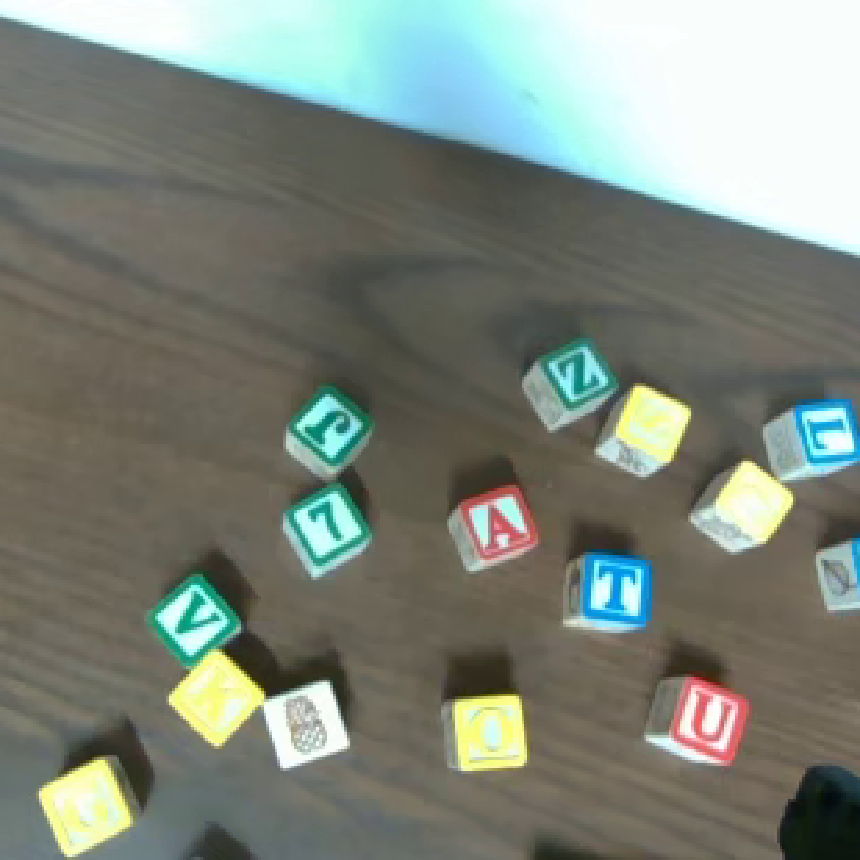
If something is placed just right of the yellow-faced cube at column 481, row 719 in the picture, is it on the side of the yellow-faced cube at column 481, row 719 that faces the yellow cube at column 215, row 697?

no

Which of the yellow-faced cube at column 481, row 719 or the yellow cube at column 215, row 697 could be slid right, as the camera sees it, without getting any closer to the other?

the yellow-faced cube

